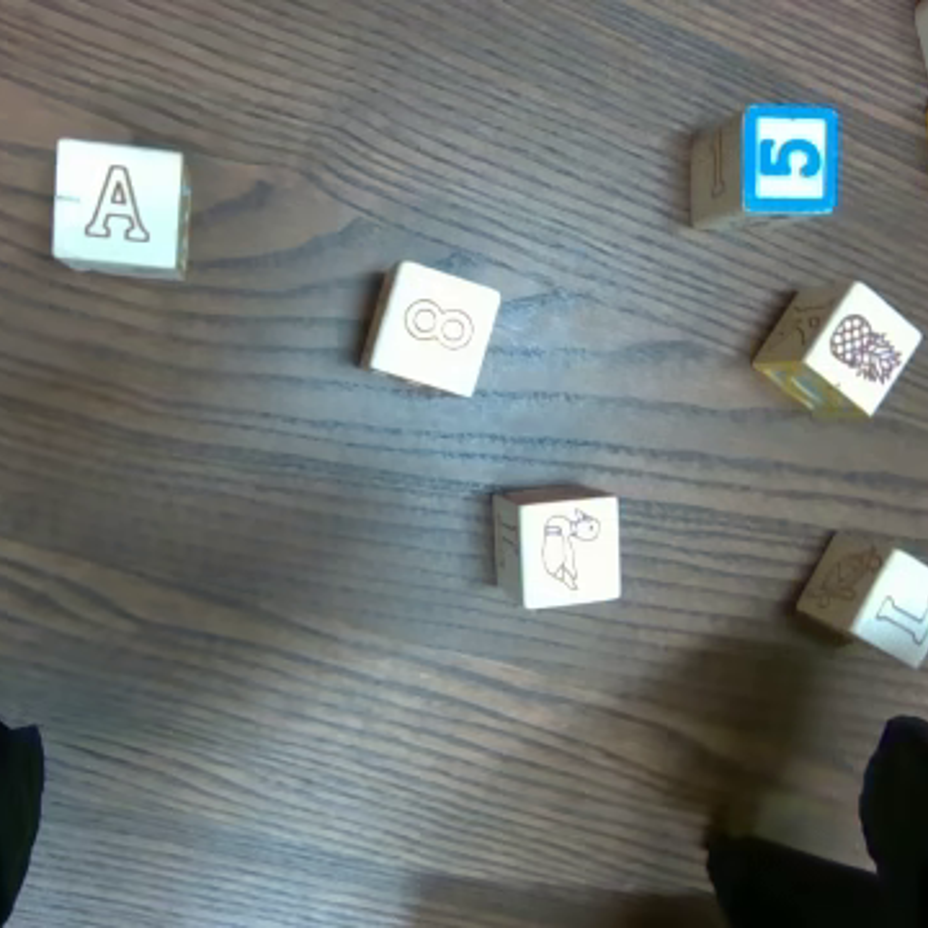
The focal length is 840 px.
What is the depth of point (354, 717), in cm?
26.4
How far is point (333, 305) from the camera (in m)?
0.251
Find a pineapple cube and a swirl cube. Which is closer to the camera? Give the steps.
Pineapple cube: pixel (839, 351), depth ≈ 25.0 cm
Swirl cube: pixel (434, 328), depth ≈ 22.6 cm
Comparison: 22.6 < 25.0
Closer: swirl cube
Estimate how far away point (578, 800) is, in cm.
28.1
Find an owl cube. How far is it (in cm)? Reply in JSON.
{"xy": [558, 550], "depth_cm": 23.9}
